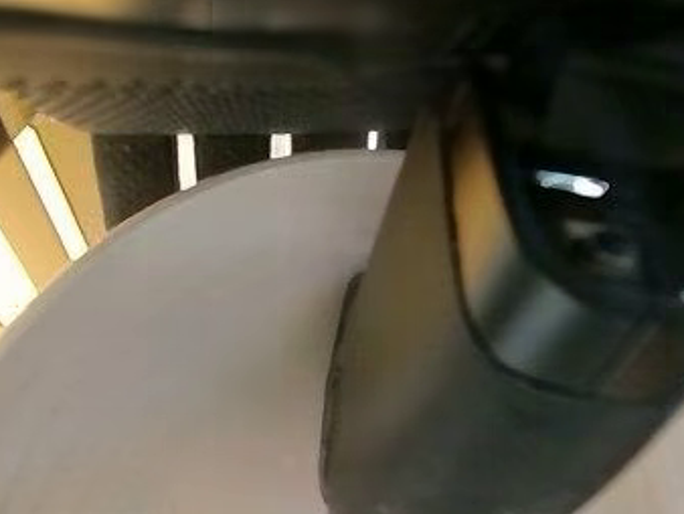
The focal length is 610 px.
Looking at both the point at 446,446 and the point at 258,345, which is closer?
the point at 446,446

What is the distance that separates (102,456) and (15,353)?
2.5cm

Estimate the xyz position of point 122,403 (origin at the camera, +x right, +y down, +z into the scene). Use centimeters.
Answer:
(-3.8, 2.5, 10.2)

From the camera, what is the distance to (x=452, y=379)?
0.213 feet

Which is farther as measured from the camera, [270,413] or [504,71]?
[270,413]

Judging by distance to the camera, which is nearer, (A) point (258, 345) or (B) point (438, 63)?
(B) point (438, 63)

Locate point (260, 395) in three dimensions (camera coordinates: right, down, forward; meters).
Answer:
(-0.015, 0.025, 0.110)

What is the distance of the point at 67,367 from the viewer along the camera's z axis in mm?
95

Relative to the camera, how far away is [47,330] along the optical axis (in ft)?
0.30

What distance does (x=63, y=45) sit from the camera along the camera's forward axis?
6.2 cm

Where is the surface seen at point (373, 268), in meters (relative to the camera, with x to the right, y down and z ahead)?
(0.004, 0.002, 0.080)

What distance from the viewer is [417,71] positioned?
0.205 ft

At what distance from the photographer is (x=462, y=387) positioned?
64 millimetres

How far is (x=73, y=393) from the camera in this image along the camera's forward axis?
0.10 meters

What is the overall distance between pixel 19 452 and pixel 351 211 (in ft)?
0.21

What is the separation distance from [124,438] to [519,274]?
79 mm

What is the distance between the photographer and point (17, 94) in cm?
7.2

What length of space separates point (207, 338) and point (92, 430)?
0.080ft

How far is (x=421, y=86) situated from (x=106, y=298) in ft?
0.20

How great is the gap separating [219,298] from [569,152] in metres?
0.07

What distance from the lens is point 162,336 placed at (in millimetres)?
102
